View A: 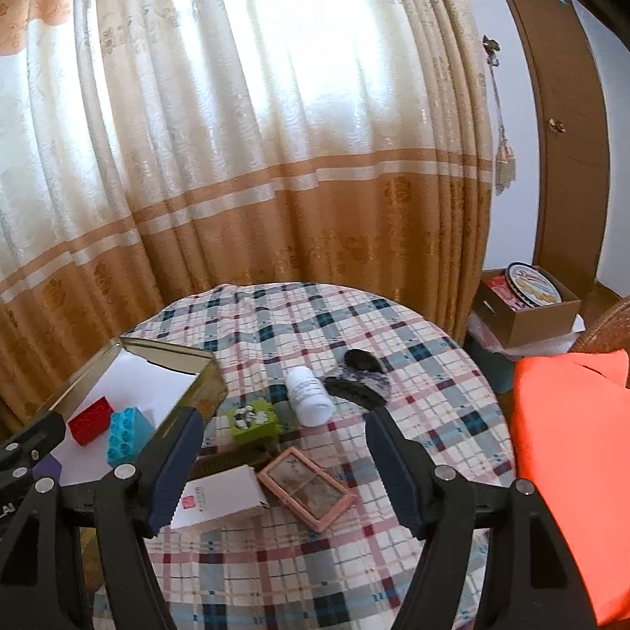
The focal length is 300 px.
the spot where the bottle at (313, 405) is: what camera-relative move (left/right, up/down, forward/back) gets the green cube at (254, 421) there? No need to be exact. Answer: Right: 0.05 m, up: 0.01 m, forward: 0.00 m.
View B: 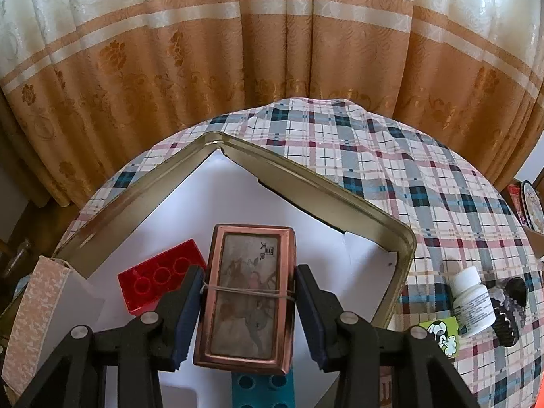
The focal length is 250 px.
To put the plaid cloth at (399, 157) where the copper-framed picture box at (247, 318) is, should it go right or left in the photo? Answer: Left.
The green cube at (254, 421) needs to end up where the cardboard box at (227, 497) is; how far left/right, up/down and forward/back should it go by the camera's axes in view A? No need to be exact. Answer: Left: 0.02 m, down: 0.05 m, back: 0.05 m.
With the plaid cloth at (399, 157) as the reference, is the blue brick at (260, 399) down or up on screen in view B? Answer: Down.
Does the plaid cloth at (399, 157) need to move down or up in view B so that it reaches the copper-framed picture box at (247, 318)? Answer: Down.
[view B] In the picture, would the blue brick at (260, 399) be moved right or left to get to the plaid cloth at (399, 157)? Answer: Right.
